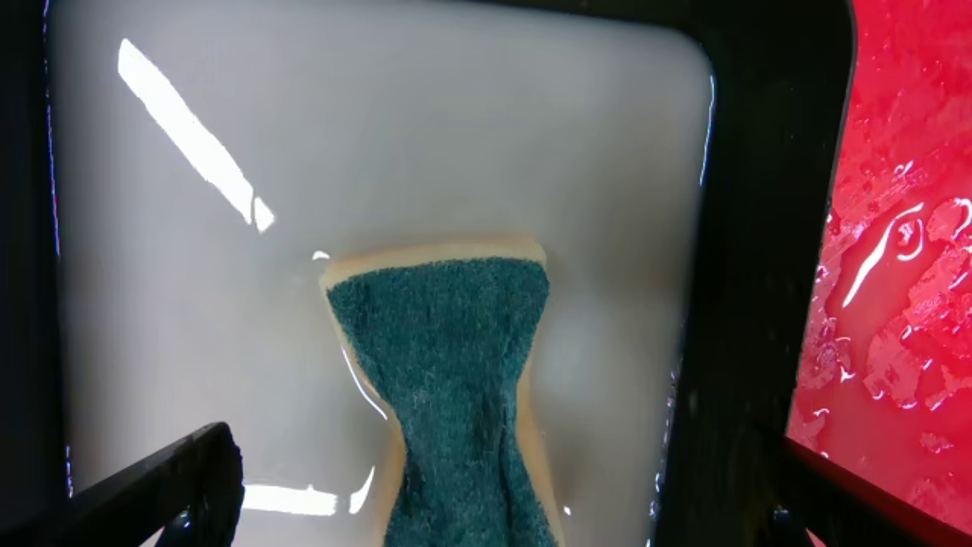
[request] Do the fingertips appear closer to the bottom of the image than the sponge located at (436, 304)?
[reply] yes
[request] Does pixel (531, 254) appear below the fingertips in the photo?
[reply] no
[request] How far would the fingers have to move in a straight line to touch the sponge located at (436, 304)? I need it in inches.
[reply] 1.6 in
